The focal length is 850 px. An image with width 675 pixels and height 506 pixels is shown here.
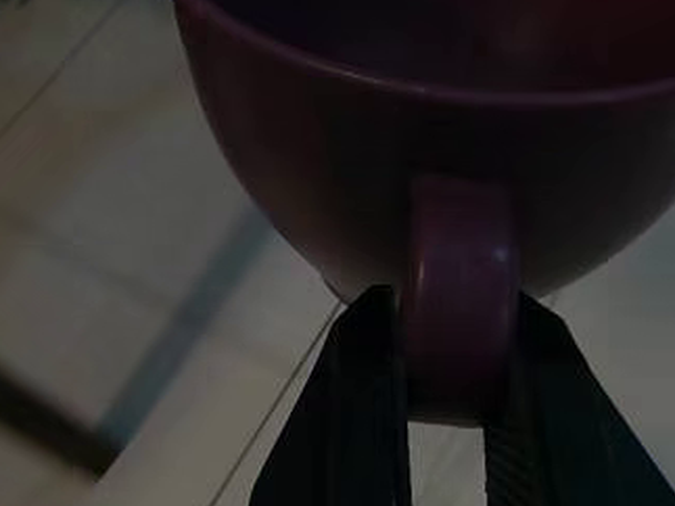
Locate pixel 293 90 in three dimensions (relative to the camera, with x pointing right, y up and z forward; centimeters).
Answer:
(-0.5, 1.9, 9.9)

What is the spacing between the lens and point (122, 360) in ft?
2.668

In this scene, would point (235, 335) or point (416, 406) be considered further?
point (235, 335)

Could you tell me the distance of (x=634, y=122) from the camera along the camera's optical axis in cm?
9.6

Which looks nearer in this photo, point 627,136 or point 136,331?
point 627,136

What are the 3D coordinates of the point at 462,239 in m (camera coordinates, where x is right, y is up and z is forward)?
(0.013, 0.001, 0.088)

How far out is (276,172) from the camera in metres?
0.113

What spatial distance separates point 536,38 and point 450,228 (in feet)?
0.299

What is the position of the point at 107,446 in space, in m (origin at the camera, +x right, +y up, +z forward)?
(-0.199, -0.167, 0.749)

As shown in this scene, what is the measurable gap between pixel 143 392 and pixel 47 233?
0.235m

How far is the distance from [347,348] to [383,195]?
0.075ft

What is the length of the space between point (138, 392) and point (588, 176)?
29.01 inches

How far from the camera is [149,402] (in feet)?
2.571

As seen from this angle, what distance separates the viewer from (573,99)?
9.0cm

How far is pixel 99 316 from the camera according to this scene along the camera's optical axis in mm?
843

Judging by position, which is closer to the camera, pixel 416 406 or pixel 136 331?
pixel 416 406

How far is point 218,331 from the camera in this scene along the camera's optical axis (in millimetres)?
802

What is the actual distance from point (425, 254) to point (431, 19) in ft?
0.298

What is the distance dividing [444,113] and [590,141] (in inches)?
0.73

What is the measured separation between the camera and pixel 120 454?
0.765 meters

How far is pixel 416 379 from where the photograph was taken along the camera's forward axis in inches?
3.49
